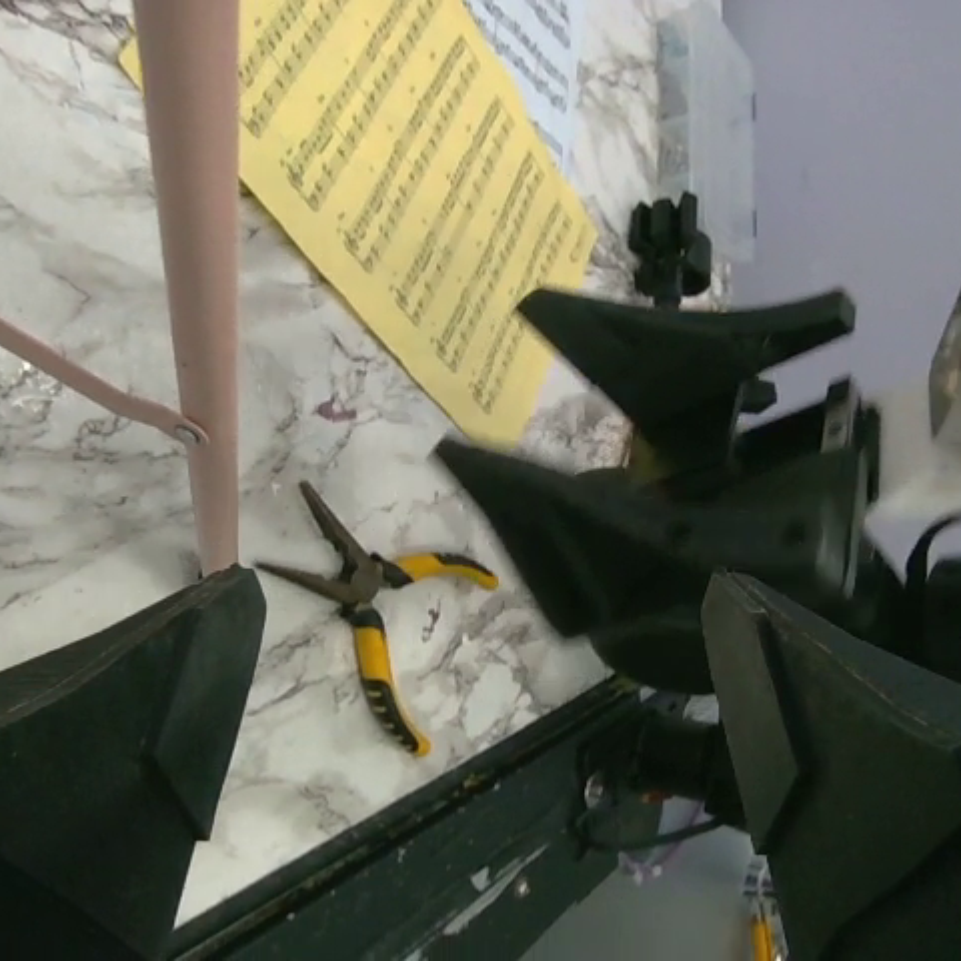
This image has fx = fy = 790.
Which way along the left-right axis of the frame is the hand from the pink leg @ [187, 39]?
Right.
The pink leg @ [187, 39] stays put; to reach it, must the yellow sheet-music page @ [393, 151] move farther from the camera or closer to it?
Closer.
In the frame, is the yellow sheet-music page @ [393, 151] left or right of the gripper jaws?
Left.
